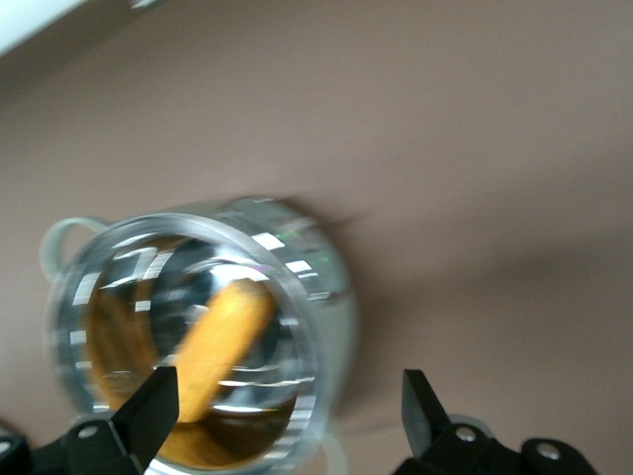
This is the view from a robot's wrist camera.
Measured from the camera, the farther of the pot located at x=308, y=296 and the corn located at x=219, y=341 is the corn.
